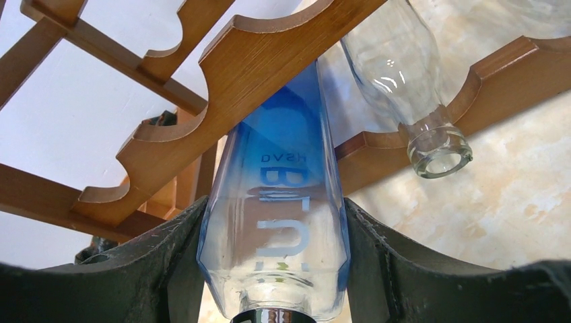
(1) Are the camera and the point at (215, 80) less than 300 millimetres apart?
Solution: yes
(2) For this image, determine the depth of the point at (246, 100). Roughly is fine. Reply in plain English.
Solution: It's about 147 millimetres away.
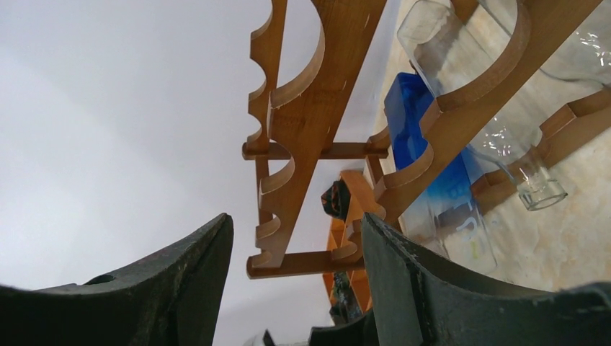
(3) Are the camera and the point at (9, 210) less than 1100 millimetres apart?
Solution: yes
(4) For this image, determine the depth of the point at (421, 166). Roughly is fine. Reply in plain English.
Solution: It's about 259 millimetres away.
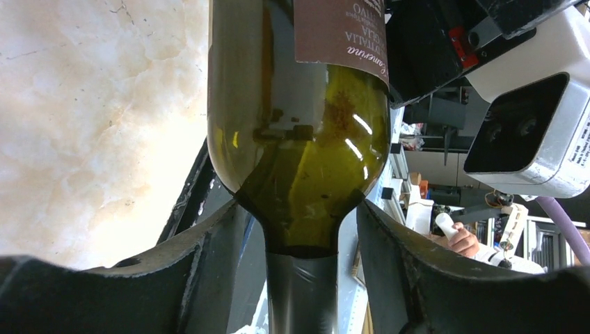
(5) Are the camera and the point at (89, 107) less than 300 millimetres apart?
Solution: yes
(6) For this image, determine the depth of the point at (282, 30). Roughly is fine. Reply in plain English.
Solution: It's about 95 millimetres away.
